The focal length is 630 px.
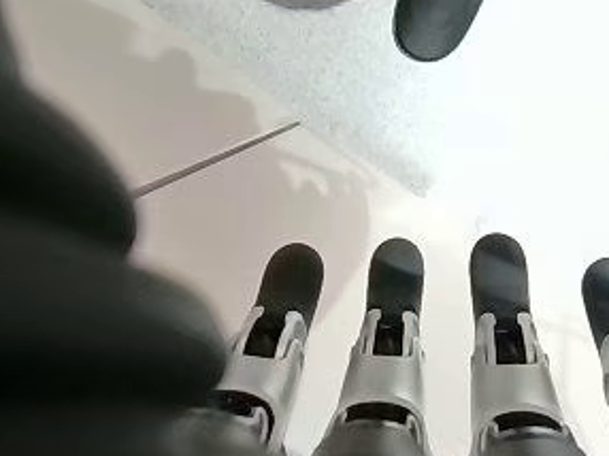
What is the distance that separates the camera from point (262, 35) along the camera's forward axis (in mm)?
548

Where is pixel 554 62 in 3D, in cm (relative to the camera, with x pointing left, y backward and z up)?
(-21.0, -52.0, 13.9)

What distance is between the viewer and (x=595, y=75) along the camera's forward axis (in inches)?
20.36

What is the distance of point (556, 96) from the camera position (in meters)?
0.525

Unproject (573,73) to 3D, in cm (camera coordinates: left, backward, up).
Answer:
(-22.7, -51.9, 13.0)

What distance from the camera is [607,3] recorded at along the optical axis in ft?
1.658

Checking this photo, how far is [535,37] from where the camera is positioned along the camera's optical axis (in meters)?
0.519

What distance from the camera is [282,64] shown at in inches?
21.65

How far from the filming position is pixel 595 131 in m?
0.525

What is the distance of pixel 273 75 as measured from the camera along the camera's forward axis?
55.2 cm

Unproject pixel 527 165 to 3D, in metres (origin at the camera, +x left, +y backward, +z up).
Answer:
(-0.194, -0.538, 0.055)

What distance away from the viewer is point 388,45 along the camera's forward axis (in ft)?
1.760
